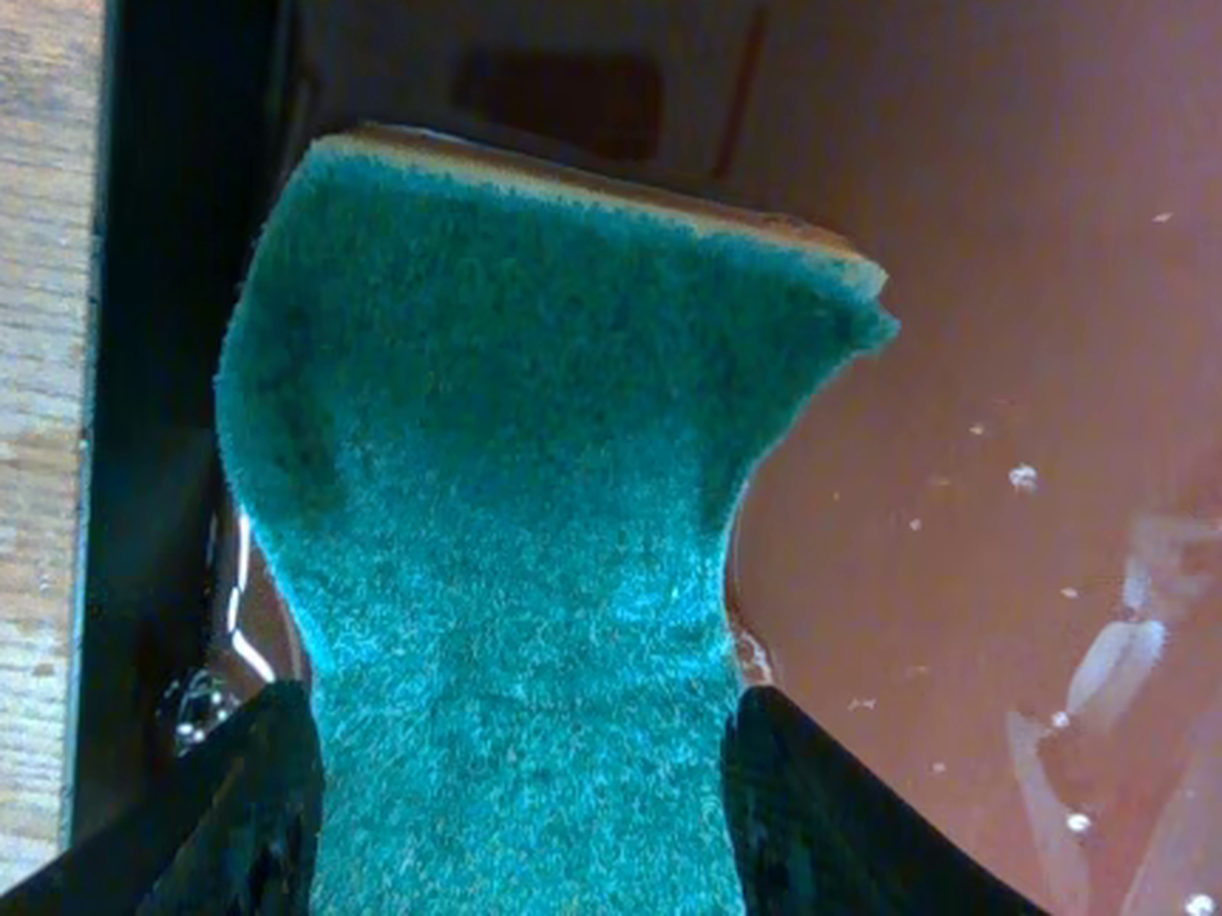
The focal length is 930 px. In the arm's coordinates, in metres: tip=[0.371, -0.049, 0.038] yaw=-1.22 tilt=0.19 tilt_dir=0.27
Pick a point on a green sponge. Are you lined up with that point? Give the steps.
Green sponge: at (531, 344)
Where the gripper would land: (514, 639)
Gap right in the image ≈ 0.002 m
Gap up in the image ≈ 0.037 m
Image right, in the arm's axes = (cos(yaw), sin(yaw)) = (cos(-1.22), sin(-1.22)) = (0.344, -0.939)
Image up, in the arm's axes = (-sin(yaw), cos(yaw)) = (0.939, 0.344)
Move = gap right × image right + gap up × image up = 0.002 × (0.344, -0.939) + 0.037 × (0.939, 0.344) = (0.035, 0.011) m
Target = tip + move = (0.371, -0.049) + (0.035, 0.011) = (0.406, -0.038) m
Distance to move = √(0.035² + 0.011²) = 0.037 m
Lined up (within 0.02 m)? 0.037 ≥ 0.02, so no
